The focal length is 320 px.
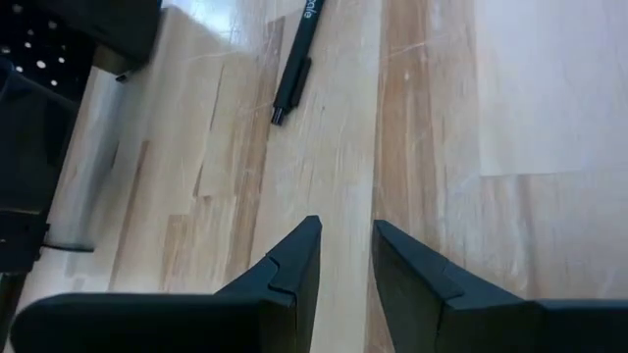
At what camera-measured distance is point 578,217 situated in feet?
0.34

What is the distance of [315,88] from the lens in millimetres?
179

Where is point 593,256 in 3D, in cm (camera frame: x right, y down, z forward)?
(8.6, 2.4, 9.8)

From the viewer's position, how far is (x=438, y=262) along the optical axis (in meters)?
0.07

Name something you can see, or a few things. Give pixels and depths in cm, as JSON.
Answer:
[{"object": "little", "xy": [297, 67], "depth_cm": 18.4}]

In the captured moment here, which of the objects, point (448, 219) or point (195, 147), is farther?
point (195, 147)

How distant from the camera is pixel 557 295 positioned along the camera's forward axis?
10.0cm

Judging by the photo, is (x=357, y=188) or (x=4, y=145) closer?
(x=357, y=188)

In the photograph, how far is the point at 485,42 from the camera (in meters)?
0.13

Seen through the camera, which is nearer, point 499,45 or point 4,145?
point 499,45

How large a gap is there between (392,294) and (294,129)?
117 millimetres

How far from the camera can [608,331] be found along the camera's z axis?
0.04 m

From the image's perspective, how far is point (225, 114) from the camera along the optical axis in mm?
220

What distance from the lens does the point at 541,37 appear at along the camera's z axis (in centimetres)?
12.1

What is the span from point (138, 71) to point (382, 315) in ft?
1.07

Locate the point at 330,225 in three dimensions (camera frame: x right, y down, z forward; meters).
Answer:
(0.006, 0.022, 0.152)

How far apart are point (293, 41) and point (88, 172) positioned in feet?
0.89

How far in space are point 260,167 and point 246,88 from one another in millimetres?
61
